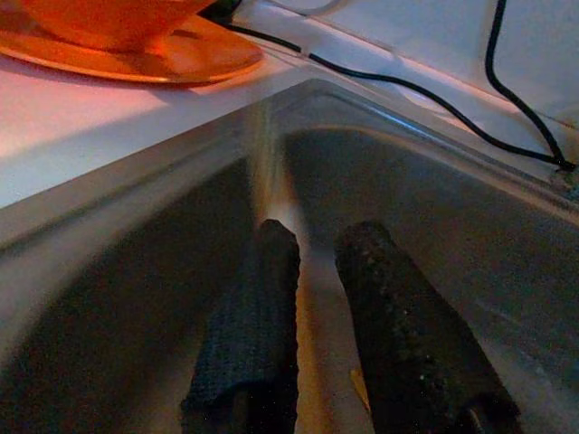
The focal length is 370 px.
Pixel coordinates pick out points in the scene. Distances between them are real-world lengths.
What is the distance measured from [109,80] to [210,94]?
6.7 centimetres

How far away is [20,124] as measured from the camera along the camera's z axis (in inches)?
7.07

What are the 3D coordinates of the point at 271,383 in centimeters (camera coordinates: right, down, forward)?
(-0.3, 2.6, 5.6)

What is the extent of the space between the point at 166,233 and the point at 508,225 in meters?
0.261

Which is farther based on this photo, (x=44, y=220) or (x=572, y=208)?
(x=572, y=208)

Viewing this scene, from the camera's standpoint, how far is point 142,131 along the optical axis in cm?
20.6

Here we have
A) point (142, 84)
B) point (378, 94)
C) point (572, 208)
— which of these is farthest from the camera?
point (378, 94)

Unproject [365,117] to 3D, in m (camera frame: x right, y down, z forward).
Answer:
(0.066, -0.081, 0.309)

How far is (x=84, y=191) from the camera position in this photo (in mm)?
154

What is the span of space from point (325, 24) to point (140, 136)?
0.877ft

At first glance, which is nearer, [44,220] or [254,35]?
[44,220]

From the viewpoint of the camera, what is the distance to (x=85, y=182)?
0.518ft

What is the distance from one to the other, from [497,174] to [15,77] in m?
0.339

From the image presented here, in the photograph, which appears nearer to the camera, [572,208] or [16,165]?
[16,165]

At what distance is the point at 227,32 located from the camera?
1.129 feet

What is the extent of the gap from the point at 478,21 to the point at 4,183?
1.200ft

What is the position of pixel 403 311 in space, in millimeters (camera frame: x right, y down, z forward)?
(20, 17, 64)

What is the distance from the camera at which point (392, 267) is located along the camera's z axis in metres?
0.076

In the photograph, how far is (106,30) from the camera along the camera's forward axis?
0.242 meters

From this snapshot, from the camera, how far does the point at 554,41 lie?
299 mm

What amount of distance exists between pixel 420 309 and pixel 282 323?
2.4cm

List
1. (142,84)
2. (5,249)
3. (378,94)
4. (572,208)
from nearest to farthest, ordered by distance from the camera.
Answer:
(5,249)
(142,84)
(572,208)
(378,94)

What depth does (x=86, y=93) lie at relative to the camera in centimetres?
21.9
